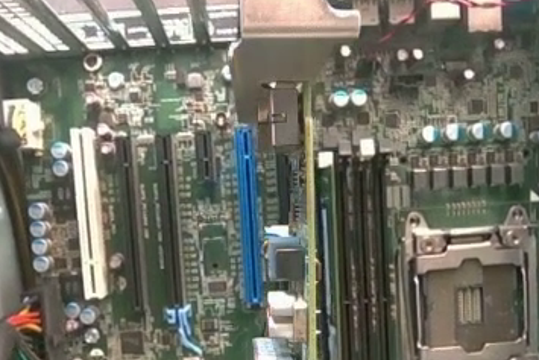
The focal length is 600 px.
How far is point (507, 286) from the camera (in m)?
0.32
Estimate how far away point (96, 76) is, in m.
0.31
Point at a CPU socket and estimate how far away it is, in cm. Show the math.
Pixel: (466, 312)
Edge pixels: (399, 307), (533, 299)
Size in the image = √((533 − 399)² + (307 − 299)²) = 134 px
Physical size ≈ 7.4 cm
Depth = focal length × physical size / size in the image = 600 × 7.4 / 134 = 33.1 cm
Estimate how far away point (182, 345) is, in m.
0.32
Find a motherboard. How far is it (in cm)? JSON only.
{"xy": [469, 167], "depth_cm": 31.3}
